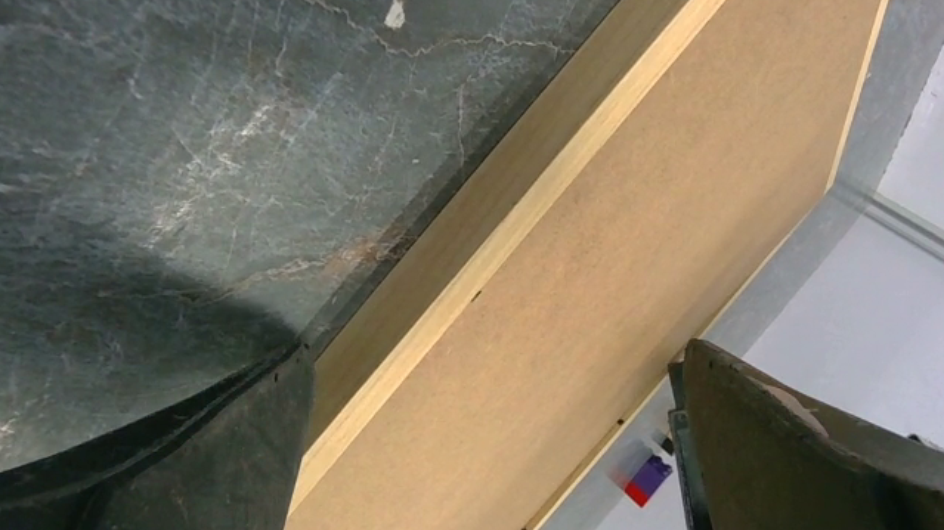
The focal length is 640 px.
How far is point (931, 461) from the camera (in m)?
0.078
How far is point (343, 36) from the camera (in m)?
0.107
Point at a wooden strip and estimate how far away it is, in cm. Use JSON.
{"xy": [542, 152], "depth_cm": 15.6}
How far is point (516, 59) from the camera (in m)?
0.143
